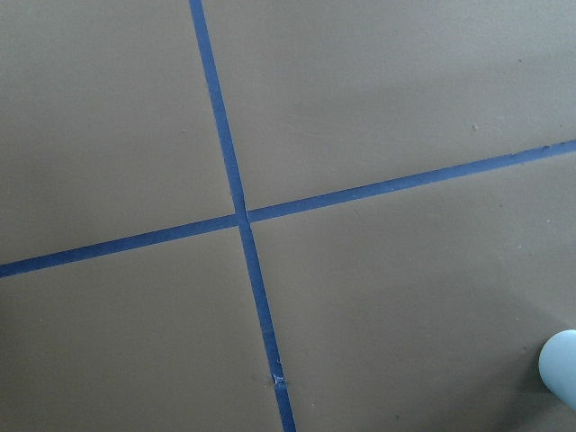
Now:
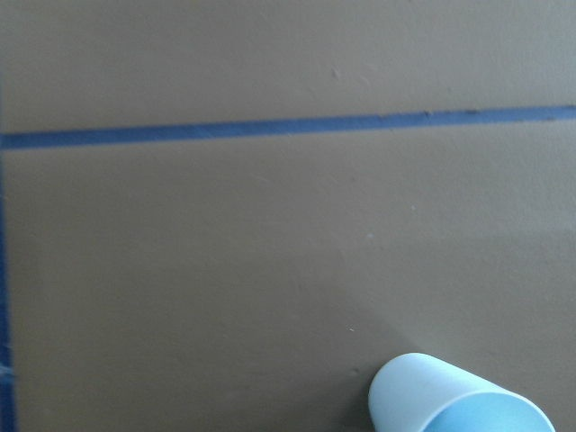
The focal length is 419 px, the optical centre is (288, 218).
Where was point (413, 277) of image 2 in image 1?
[557, 272]
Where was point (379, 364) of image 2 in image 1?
[542, 342]
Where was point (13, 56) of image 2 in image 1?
[249, 155]
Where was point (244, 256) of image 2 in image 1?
[430, 274]
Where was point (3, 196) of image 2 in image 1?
[257, 255]
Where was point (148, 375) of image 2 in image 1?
[376, 371]
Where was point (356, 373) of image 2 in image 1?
[526, 351]
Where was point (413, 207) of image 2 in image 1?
[548, 219]
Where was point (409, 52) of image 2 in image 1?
[526, 103]
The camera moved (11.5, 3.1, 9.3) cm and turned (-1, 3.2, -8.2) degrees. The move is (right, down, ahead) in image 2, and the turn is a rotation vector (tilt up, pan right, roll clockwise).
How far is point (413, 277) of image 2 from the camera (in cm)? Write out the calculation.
Same point in image 1: (557, 272)
Lens distortion: small
Corrected for the turn = (557, 272) rotated by (1, -3.2, 8.2) degrees = (515, 298)
Parallax in x = 515 - 413 = 102 px
Pixels from centre = 515 - 288 = 227 px
Depth = (focal length * move right - pixels from centre * move ahead) / parallax = (419 * 11.5 - 227 * 9.3) / 102 = (4818.5 - 2111.1) / 102 = 2707.4 / 102 = 26.5 cm
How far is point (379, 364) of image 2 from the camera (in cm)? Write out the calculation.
Same point in image 1: (542, 342)
Lens distortion: small
Corrected for the turn = (542, 342) rotated by (1, -3.2, 8.2) degrees = (491, 363)
Parallax in x = 491 - 379 = 112 px
Pixels from centre = 491 - 288 = 203 px
Depth = (focal length * move right - pixels from centre * move ahead) / parallax = (419 * 11.5 - 203 * 9.3) / 112 = (4818.5 - 1887.9) / 112 = 2930.6 / 112 = 26.2 cm
